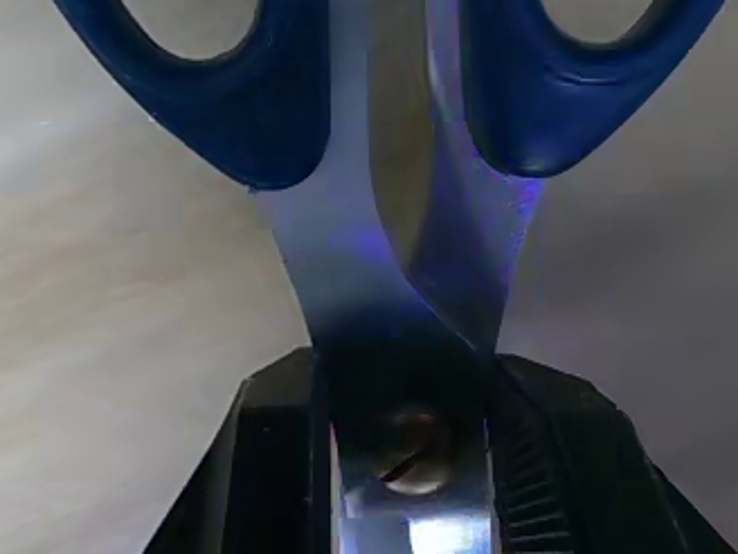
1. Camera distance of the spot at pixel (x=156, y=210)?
around 12.7 centimeters
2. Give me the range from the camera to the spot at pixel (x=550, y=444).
around 7.5 centimeters
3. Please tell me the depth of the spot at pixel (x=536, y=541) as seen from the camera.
around 7.6 centimeters
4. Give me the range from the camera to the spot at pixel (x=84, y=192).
around 12.6 centimeters
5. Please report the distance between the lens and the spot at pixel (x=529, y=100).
around 8.2 centimeters
